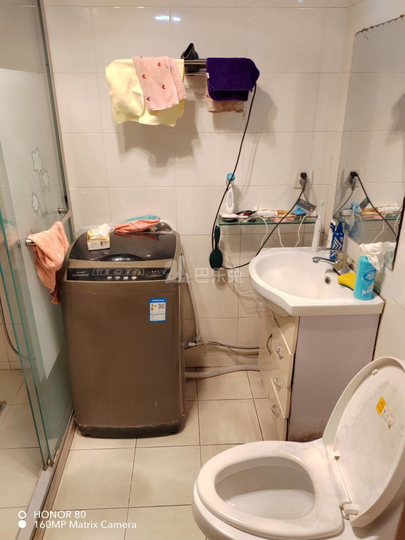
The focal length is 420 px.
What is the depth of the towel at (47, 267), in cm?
174.4
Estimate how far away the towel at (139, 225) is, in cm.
203.6
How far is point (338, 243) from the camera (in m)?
1.875
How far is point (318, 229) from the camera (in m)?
2.009
